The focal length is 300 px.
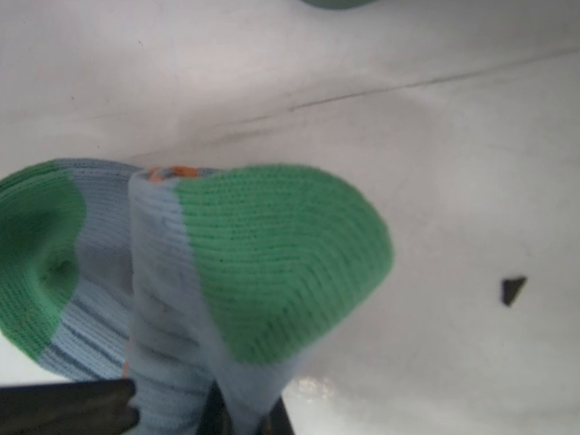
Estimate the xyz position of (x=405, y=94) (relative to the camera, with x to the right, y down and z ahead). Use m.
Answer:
(0.035, -0.036, 0.103)

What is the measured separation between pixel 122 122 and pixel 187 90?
0.089 ft

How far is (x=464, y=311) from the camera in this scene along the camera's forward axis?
0.365 ft

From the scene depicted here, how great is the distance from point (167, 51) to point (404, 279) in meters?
0.110

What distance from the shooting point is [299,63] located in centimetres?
10.2

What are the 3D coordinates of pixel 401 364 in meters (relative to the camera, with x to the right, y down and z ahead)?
(0.038, 0.049, 0.114)

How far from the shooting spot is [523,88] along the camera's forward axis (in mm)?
103

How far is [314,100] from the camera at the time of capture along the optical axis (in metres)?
0.104

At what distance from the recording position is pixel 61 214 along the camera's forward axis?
9.7 centimetres

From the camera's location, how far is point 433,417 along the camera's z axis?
116 mm

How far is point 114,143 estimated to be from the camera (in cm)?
10.6

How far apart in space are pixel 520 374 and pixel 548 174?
6.1cm

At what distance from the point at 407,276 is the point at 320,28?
82 millimetres

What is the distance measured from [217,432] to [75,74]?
0.399ft

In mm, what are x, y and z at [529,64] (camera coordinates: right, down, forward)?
(68, -42, 102)

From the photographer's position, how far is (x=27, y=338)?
99mm

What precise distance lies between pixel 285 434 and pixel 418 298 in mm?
64

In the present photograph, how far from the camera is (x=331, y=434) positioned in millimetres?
118
